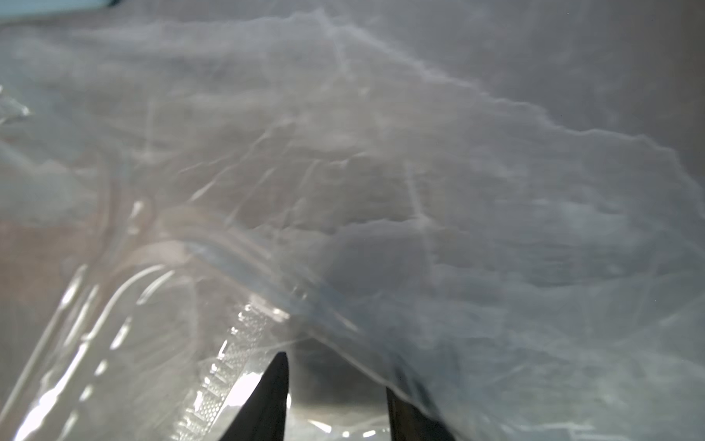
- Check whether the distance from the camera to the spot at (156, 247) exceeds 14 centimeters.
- No
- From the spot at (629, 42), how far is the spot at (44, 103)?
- 23.6 centimeters
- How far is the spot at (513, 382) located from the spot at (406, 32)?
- 13.7 centimeters
